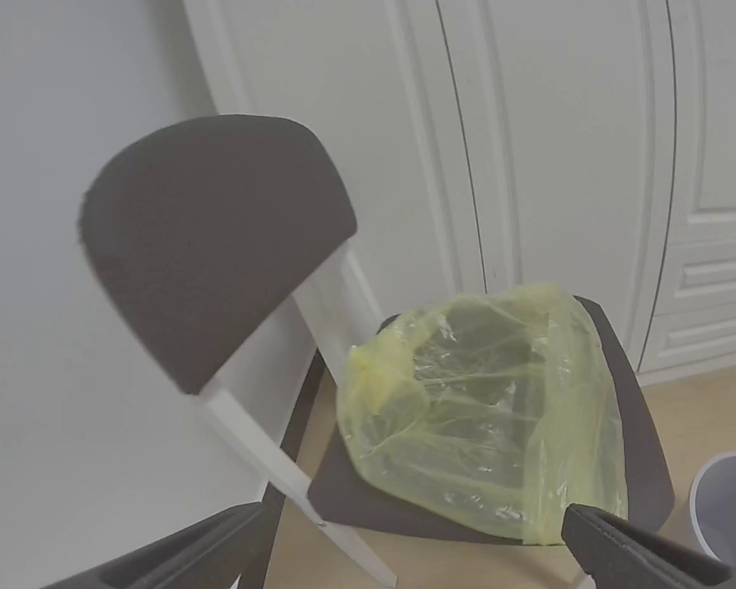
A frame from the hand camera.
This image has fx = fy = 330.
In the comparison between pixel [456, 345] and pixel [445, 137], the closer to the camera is pixel [456, 345].
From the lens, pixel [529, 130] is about 48.3 cm away.
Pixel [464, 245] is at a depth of 60.0 cm.
